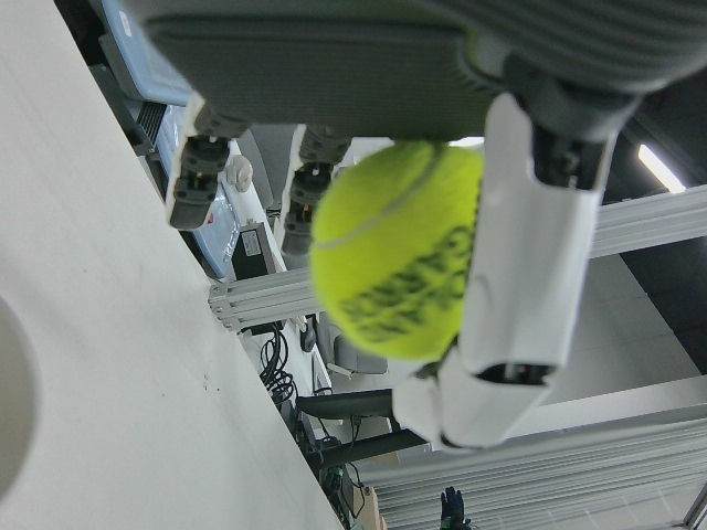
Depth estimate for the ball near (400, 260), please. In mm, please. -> 115 mm
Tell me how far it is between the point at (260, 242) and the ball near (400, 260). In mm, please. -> 983 mm
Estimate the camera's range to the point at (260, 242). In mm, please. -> 1074 mm
